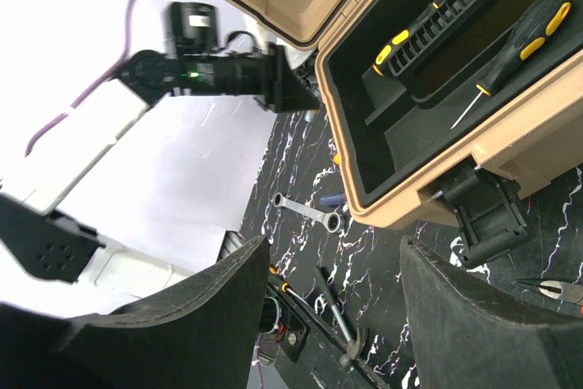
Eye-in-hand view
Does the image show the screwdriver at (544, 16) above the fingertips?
Yes.
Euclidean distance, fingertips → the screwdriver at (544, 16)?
I estimate 230 mm.
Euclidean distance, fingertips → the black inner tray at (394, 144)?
I estimate 233 mm.
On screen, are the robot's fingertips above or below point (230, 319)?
The robot's fingertips appear above point (230, 319) in the picture.
